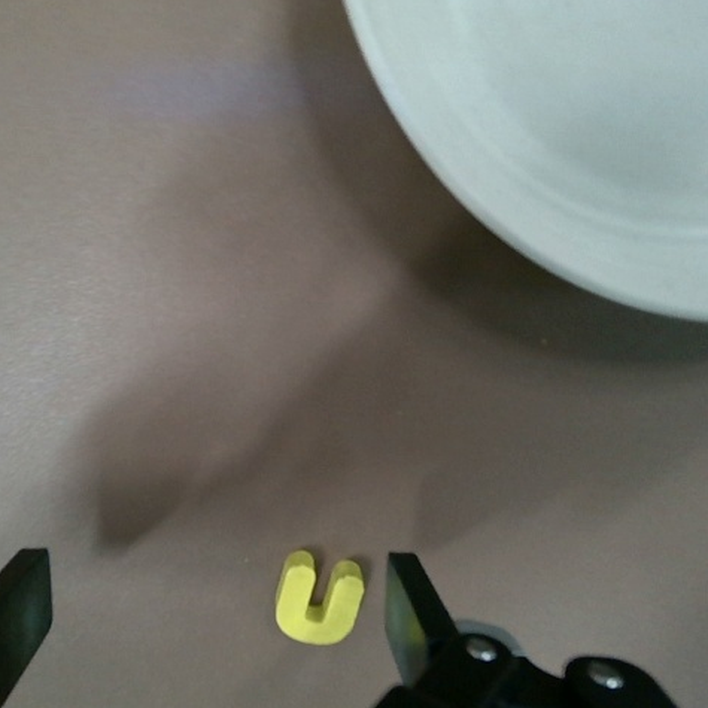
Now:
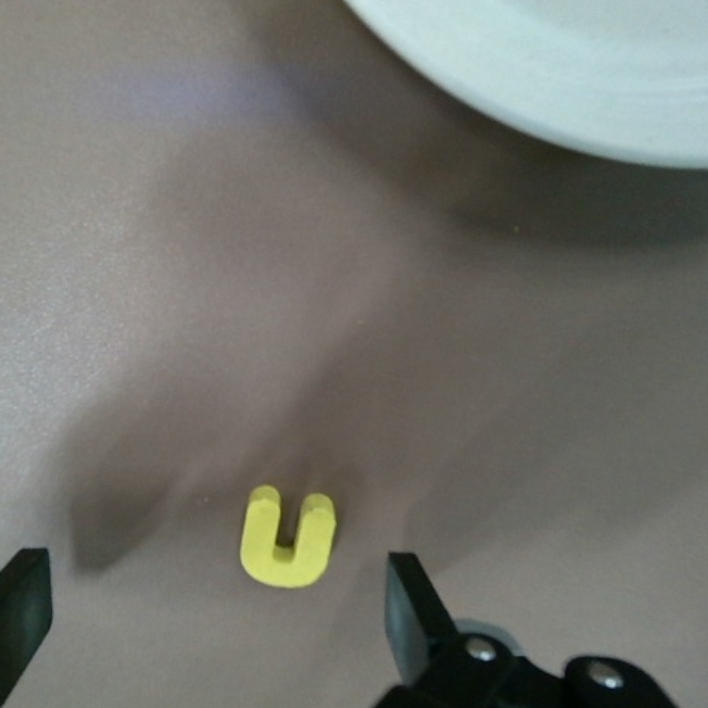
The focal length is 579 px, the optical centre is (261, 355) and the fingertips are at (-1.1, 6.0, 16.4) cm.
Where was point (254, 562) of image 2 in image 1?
[287, 620]
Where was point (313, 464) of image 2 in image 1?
[345, 533]
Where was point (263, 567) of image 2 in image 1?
[295, 625]
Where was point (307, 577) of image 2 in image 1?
[335, 636]
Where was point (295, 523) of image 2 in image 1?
[325, 585]
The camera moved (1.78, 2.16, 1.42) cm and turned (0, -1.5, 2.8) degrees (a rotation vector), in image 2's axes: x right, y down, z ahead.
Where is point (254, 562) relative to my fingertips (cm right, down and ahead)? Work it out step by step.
Same point in image 1: (287, 620)
Lens distortion: small
Without the rotation = (287, 620) rotated by (0, 1.5, -2.8) degrees = (315, 619)
Shift in x = 315 - 254 = 61 px
Pixels from centre = 315 - 261 = 54 px
Depth = (focal length * move right - pixels from centre * move ahead) / shift = (579 * 1.78 - 54 * 1.42) / 61 = (1030.62 - 76.68) / 61 = 953.94 / 61 = 15.6 cm
Right of the camera = (x - centre x) * depth / focal length = (254 - 261) * 15.6 / 579 = -0.2 cm
Down from the camera = (y - centre y) * depth / focal length = (562 - 355) * 15.6 / 579 = 5.6 cm
From the fingertips = (right, down, depth) - fingertips = (-0.2, 5.6, 15.6) - (-1.1, 6.0, 16.4) = (0.9, -0.4, -0.8) cm
Between the fingers? yes
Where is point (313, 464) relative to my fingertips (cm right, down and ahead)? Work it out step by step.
Same point in image 1: (345, 533)
Lens distortion: small
Without the rotation = (345, 533) rotated by (0, 1.5, -2.8) degrees = (369, 529)
Shift in y = 529 - 464 = 65 px
Pixels from centre = 529 - 355 = 174 px
Depth = (focal length * move down - pixels from centre * move ahead) / shift = (579 * 2.16 - 174 * 1.42) / 65 = (1250.64 - 247.08) / 65 = 1003.56 / 65 = 15.4 cm
Right of the camera = (x - centre x) * depth / focal length = (313 - 261) * 15.4 / 579 = 1.4 cm
Down from the camera = (y - centre y) * depth / focal length = (464 - 355) * 15.4 / 579 = 2.9 cm
From the fingertips = (right, down, depth) - fingertips = (1.4, 2.9, 15.4) - (-1.1, 6.0, 16.4) = (2.5, -3.1, -1.0) cm
Between the fingers? no
